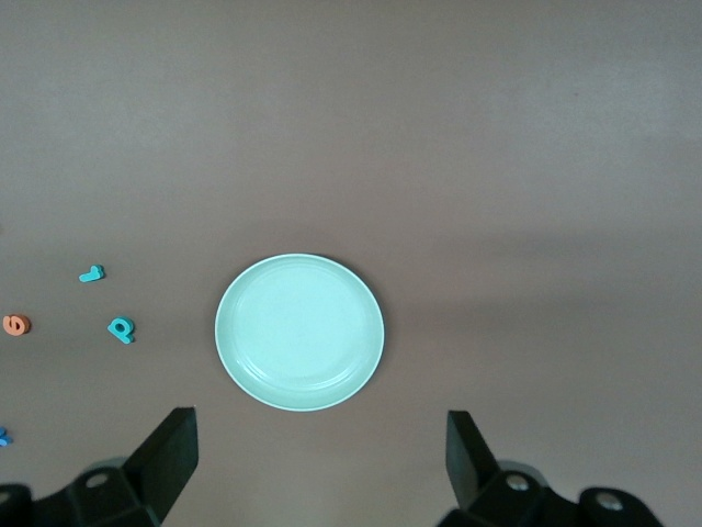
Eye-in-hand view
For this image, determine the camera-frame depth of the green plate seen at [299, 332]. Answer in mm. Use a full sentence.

In camera coordinates, the green plate seen at [299, 332] has a depth of 519 mm.

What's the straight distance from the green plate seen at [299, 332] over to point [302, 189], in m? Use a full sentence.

distance from the green plate seen at [299, 332] to point [302, 189] is roughly 0.172 m

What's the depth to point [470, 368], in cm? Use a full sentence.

The camera sees point [470, 368] at a depth of 53.4 cm.

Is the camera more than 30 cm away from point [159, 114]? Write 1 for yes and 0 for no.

1

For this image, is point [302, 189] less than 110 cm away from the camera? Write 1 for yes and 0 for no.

1

